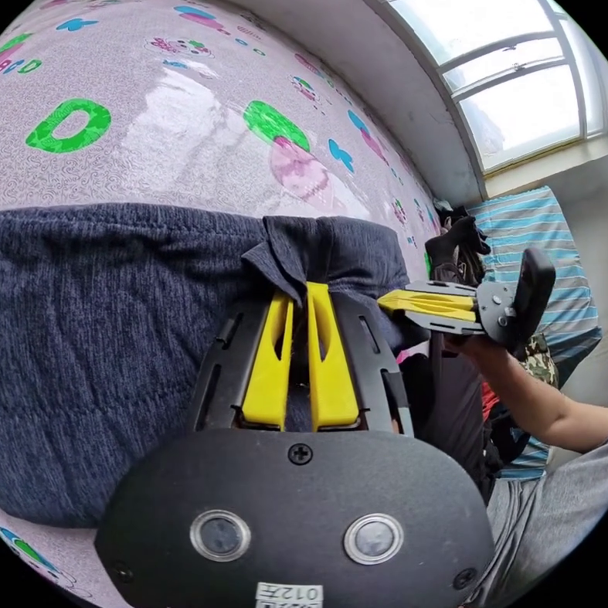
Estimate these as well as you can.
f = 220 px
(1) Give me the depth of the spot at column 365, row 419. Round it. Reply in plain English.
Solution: The camera is separated from the spot at column 365, row 419 by 6 cm.
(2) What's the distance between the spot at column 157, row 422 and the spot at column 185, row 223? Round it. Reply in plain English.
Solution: The actual distance between the spot at column 157, row 422 and the spot at column 185, row 223 is close to 12 cm.
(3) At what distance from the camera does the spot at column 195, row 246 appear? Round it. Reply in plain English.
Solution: Seen from the camera, the spot at column 195, row 246 lies at a depth of 13 cm.
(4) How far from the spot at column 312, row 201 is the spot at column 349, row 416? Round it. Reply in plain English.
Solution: The spot at column 349, row 416 and the spot at column 312, row 201 sit about 31 cm from each other.
